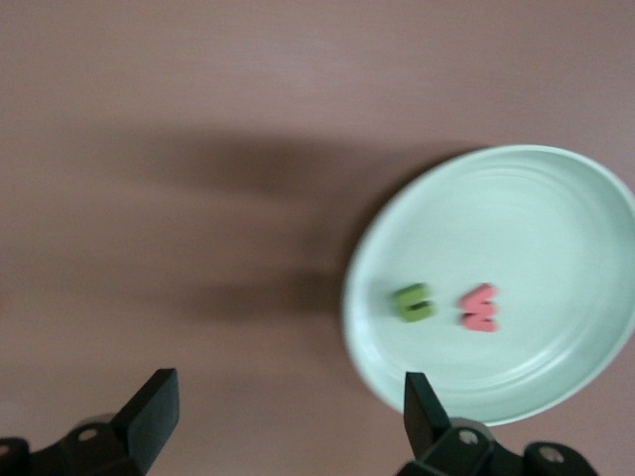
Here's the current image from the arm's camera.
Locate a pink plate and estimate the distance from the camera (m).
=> Not in the image
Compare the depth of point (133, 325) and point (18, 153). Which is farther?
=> point (133, 325)
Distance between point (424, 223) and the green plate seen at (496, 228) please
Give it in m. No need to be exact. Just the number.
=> 0.05
